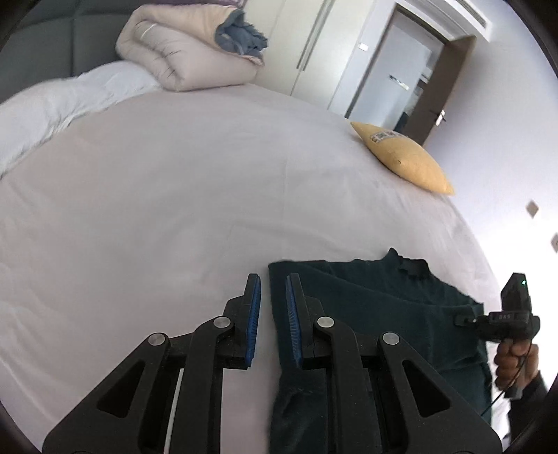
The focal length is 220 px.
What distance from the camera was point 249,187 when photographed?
417 millimetres

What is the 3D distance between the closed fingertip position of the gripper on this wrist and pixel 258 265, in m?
0.17

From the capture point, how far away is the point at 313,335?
0.256 feet

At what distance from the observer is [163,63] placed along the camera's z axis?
0.62 metres

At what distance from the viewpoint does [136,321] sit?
186 millimetres

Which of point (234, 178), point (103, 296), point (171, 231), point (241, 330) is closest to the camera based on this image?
point (241, 330)

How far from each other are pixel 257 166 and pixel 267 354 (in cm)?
38.8

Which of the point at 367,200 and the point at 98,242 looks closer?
the point at 98,242

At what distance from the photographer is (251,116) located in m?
0.71

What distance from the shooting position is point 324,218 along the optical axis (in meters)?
0.43

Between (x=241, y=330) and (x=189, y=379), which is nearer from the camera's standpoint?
(x=189, y=379)

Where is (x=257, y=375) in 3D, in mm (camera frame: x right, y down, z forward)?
(-20, 166, 198)

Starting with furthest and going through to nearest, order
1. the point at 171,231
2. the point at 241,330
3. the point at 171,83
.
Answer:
the point at 171,83, the point at 171,231, the point at 241,330

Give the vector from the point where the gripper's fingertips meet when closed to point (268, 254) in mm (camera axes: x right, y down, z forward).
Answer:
(-10, 6, 191)

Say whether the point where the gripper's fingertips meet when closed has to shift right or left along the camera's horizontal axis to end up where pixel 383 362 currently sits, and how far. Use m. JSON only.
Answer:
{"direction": "right", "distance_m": 0.039}

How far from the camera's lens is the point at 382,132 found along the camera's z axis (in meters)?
0.83

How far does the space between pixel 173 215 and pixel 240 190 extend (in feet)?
0.46

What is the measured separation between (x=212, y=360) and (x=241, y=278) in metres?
0.22

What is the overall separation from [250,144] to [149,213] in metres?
0.35

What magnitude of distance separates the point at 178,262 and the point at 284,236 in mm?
176

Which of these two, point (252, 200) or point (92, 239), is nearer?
point (92, 239)

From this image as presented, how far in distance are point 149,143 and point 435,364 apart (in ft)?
2.48

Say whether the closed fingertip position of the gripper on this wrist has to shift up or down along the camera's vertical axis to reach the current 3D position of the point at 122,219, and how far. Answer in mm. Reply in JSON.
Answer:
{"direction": "up", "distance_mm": 45}

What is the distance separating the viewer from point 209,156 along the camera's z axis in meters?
0.45

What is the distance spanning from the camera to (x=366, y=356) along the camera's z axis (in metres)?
0.07

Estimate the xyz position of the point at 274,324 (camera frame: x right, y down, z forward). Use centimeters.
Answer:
(-0.1, 12.1, 24.8)

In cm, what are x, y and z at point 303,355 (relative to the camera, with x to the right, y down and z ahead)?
(1.0, 4.7, 6.8)
